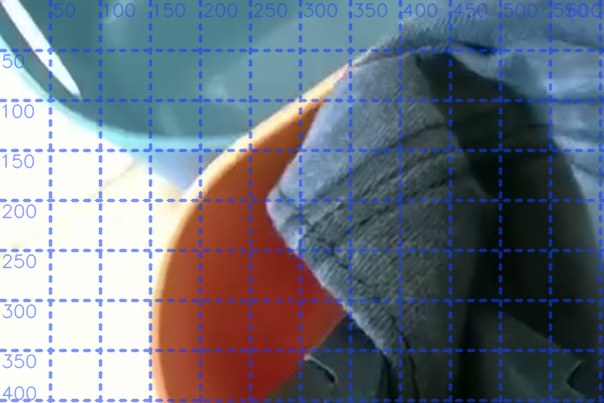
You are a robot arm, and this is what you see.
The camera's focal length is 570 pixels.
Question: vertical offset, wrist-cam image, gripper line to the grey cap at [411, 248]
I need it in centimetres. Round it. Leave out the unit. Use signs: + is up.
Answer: 2

